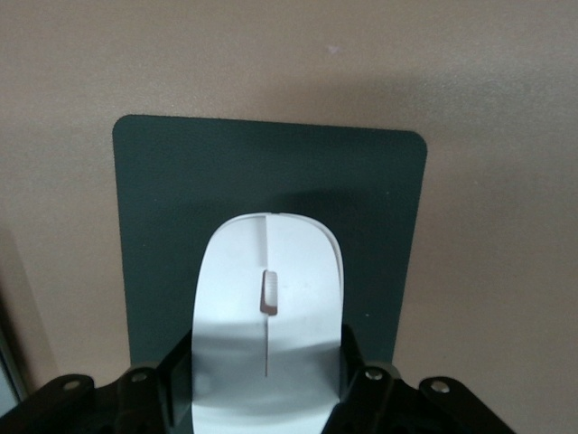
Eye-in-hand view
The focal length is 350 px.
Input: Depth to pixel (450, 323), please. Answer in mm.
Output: 212 mm
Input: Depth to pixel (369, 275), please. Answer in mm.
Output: 201 mm
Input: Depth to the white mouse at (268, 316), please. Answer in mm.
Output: 129 mm
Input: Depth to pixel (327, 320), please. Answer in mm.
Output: 131 mm
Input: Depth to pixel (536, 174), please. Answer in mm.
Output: 188 mm
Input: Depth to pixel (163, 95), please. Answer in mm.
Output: 175 mm
